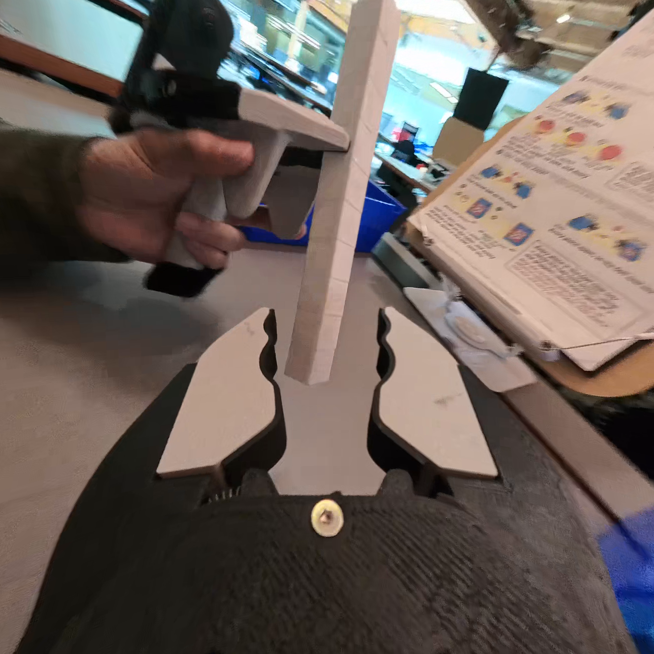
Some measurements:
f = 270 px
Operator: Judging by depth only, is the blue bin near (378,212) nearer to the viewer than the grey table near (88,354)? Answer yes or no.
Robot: no
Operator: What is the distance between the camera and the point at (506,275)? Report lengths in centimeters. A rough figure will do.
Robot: 33
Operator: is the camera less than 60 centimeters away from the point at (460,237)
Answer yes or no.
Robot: yes
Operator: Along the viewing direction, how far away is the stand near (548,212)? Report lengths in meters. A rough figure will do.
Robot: 0.33
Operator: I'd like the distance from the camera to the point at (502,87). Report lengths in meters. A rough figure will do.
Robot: 1.41
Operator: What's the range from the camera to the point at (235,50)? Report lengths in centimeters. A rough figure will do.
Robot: 396
